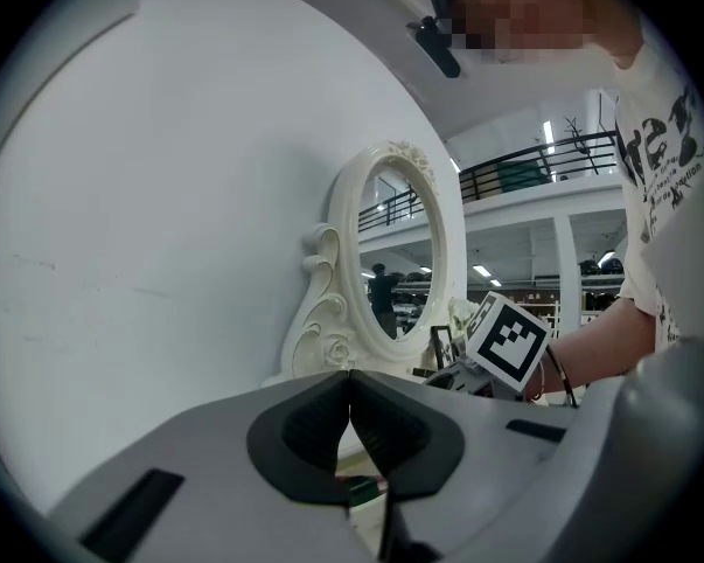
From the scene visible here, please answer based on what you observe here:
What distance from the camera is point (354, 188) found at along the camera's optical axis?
359 millimetres

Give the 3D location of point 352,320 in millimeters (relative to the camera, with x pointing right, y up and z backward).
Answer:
(0, -80, -352)

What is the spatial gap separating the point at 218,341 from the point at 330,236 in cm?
26.9

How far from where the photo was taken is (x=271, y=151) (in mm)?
299

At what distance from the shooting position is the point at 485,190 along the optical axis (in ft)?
8.52

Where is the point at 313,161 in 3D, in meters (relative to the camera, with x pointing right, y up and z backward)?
(-0.088, 0.278, -0.360)

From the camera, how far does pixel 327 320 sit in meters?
0.32

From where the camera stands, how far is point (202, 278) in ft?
0.76

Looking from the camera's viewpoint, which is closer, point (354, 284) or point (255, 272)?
point (255, 272)

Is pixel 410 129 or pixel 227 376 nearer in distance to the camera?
pixel 227 376

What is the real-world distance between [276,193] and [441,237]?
63.7 centimetres

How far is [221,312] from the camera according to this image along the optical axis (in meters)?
0.25

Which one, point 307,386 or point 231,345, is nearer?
point 307,386

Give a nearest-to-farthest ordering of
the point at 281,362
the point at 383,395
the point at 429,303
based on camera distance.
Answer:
the point at 383,395 → the point at 281,362 → the point at 429,303

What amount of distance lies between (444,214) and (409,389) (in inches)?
31.38

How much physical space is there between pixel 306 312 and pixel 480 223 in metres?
3.30

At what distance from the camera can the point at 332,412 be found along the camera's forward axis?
0.276ft

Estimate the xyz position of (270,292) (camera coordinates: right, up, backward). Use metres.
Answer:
(-0.148, -0.020, -0.301)

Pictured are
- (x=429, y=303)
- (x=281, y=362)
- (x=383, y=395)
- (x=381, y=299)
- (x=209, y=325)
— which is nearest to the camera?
(x=383, y=395)

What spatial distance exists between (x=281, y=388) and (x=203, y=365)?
265 millimetres

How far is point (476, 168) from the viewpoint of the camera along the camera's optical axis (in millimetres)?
2725

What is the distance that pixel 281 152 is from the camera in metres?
0.31

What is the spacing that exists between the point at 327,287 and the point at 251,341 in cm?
16.7
